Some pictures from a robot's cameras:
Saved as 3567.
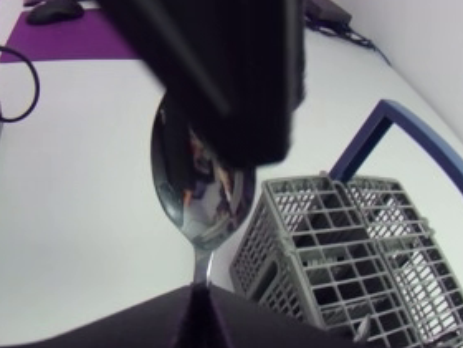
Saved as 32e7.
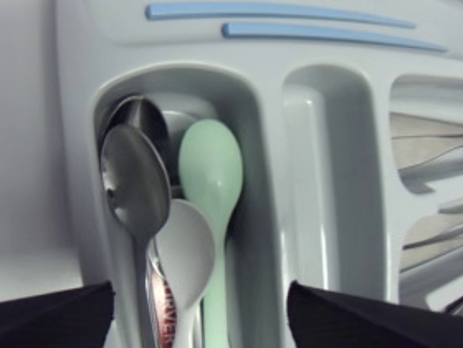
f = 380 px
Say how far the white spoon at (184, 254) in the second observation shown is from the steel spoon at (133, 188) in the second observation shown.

About 3.4 centimetres.

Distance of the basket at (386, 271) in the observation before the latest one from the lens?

About 25.0 centimetres.

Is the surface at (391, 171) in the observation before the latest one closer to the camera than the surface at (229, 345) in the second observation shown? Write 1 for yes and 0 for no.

0

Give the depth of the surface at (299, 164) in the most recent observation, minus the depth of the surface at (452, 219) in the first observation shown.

-35.5 centimetres.

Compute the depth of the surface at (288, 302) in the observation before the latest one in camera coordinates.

About 25.2 centimetres.

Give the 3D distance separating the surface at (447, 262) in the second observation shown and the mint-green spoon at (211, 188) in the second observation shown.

About 18.2 centimetres.

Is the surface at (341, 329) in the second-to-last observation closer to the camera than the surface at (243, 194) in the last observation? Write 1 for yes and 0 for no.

0

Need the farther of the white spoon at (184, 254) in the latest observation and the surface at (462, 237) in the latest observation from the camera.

The surface at (462, 237) in the latest observation.

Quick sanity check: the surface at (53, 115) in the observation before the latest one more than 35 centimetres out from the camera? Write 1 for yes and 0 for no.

1

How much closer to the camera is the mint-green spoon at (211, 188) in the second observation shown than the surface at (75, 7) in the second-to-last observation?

54.3 centimetres.

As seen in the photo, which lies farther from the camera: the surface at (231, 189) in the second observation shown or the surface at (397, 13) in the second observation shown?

The surface at (397, 13) in the second observation shown.

